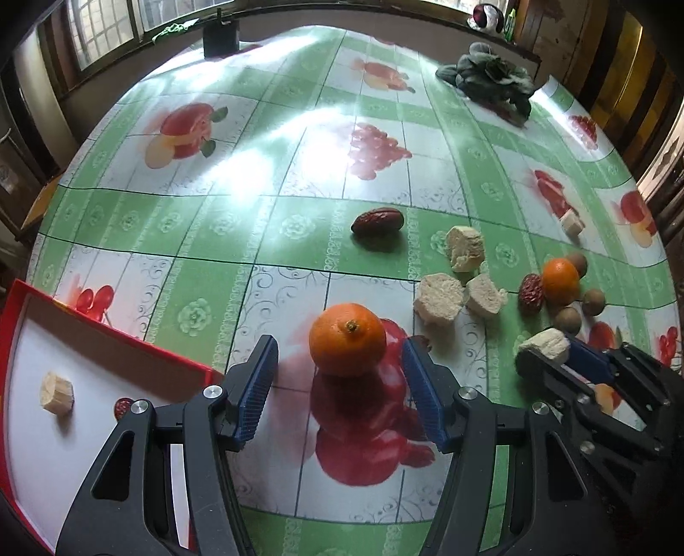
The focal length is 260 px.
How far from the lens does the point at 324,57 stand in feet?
0.90

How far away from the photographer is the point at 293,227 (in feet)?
0.55

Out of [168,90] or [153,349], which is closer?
[153,349]

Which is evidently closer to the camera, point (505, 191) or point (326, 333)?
point (326, 333)

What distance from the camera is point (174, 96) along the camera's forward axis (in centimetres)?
20.4

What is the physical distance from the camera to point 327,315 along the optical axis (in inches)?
4.38

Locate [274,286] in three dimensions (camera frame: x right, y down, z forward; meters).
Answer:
(-0.037, 0.004, 0.146)

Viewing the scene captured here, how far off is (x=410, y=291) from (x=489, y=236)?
83 mm

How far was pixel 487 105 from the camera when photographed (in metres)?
0.30

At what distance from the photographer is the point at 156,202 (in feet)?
0.58

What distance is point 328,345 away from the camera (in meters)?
0.10

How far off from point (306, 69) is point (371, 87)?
0.09m

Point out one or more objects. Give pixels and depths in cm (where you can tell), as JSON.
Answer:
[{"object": "red date", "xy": [378, 223], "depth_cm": 15.4}, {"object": "red-rimmed tray", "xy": [107, 329]}, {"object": "table", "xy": [240, 205], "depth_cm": 17.5}, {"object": "orange", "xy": [346, 339], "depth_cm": 10.2}]

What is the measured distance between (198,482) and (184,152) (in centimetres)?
25.1

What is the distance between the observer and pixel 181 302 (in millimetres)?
139

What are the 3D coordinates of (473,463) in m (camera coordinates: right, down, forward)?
(0.033, 0.045, 0.047)

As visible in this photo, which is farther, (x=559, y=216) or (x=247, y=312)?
(x=559, y=216)

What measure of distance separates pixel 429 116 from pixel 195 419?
1.102 feet
